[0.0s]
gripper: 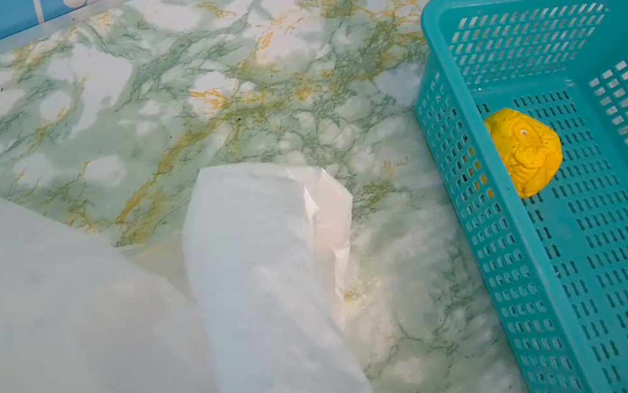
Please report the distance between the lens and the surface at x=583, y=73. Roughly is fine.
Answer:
around 0.48 m
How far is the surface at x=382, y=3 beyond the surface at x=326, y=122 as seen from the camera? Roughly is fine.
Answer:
around 0.06 m
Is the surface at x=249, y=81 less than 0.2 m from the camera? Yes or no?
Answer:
no
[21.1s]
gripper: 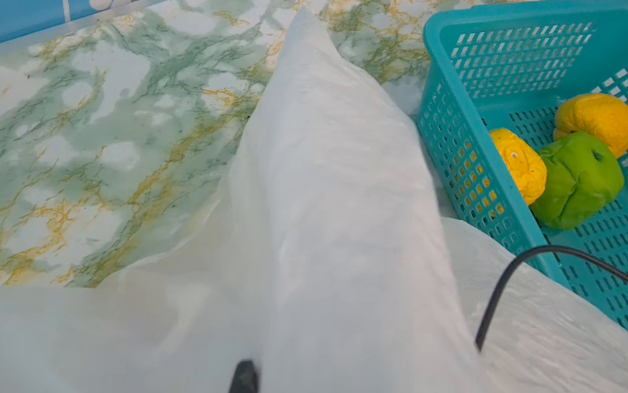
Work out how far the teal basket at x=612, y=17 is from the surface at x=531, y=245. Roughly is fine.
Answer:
around 0.28 m
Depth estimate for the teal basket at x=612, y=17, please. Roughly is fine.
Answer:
around 0.44 m
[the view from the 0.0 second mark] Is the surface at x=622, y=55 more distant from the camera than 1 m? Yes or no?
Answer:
no
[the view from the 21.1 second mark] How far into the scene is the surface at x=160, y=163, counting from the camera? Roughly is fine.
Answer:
around 0.36 m
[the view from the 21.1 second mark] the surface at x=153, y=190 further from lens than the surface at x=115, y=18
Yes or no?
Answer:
no
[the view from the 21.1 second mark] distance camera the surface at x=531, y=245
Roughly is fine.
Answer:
around 0.31 m
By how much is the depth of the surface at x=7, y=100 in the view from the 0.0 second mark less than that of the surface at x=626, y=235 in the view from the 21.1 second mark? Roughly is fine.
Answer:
0.13 m
